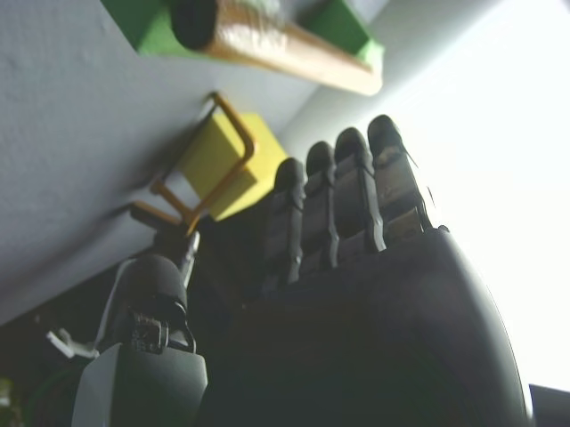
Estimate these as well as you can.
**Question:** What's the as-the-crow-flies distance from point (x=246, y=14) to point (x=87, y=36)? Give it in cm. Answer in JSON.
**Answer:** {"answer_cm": 12.7}

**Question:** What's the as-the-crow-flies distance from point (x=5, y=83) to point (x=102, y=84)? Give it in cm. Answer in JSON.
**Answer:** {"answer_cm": 6.6}

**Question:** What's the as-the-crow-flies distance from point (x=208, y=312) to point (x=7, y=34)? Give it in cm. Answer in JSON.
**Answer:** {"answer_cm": 96.9}

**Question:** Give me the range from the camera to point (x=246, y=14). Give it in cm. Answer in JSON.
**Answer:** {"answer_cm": 13.6}

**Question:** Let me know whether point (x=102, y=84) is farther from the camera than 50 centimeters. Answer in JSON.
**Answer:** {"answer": false}

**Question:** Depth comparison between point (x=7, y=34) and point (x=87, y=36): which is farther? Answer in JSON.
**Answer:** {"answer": "point (x=87, y=36)"}

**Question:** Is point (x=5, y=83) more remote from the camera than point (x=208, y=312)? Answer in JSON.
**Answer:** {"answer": false}

